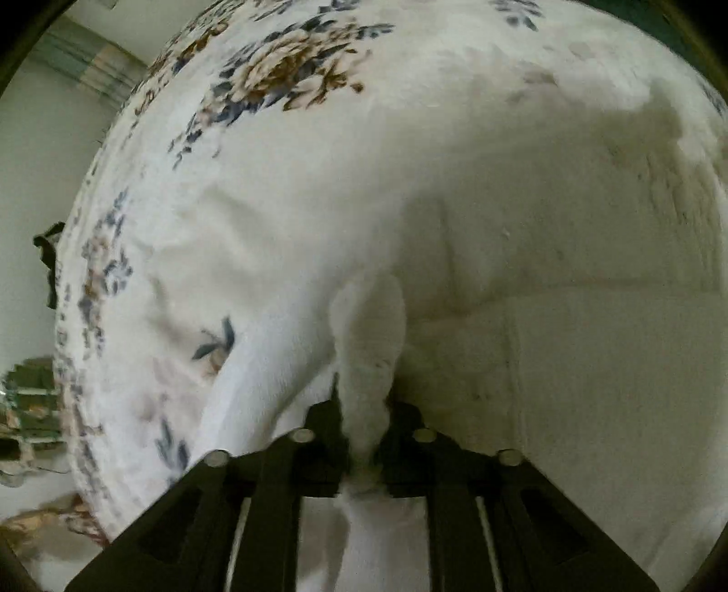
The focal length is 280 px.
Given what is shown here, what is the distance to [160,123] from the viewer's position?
275 mm

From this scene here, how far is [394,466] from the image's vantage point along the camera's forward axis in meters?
0.070

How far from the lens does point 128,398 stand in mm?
190

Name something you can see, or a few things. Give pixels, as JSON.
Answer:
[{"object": "floral bedspread", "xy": [282, 78]}]

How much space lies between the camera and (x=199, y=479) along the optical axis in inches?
2.15

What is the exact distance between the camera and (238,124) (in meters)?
0.200

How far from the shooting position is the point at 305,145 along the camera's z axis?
174 millimetres
